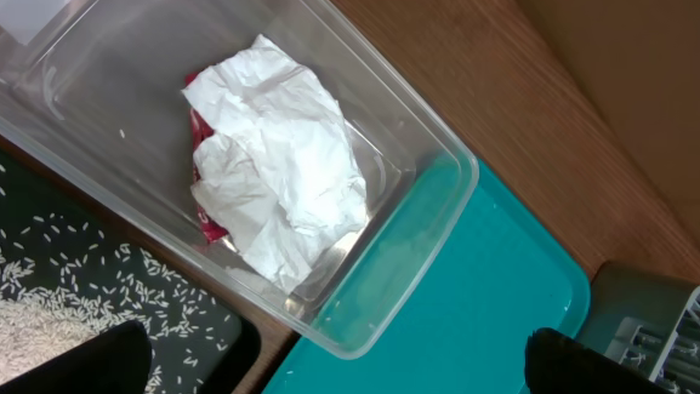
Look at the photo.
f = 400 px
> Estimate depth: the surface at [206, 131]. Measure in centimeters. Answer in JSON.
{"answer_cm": 28.8}
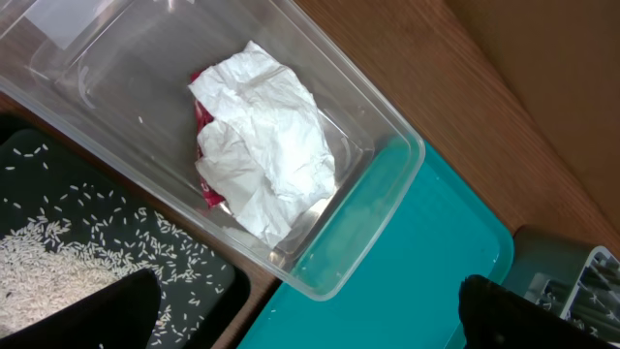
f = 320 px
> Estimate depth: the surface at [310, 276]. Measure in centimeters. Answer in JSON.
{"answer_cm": 36.7}
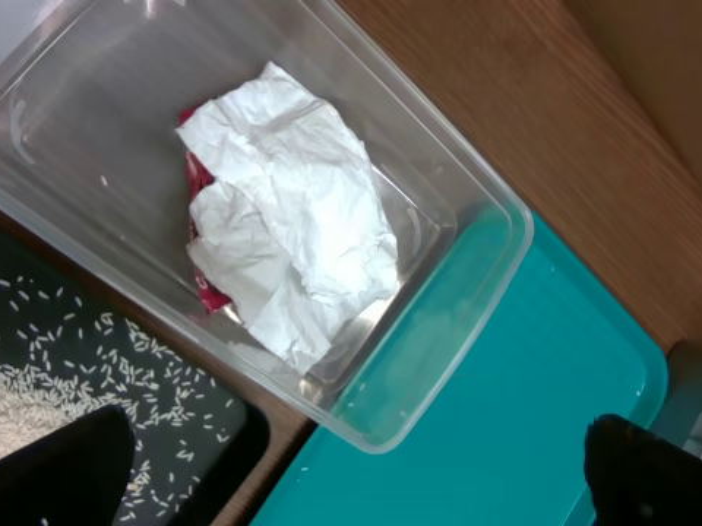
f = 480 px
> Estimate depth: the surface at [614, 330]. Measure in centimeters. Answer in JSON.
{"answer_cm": 47.2}
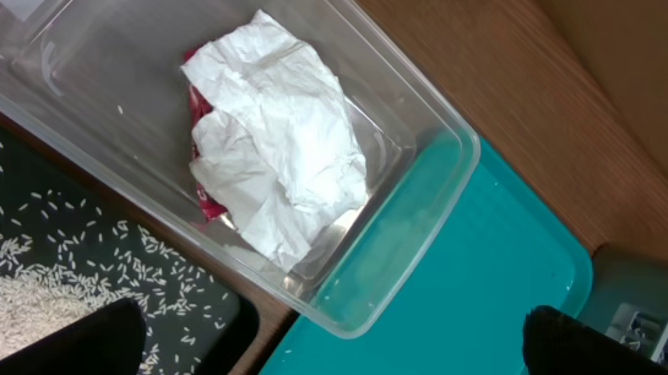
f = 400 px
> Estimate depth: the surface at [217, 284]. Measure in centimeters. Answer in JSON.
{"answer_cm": 34.6}
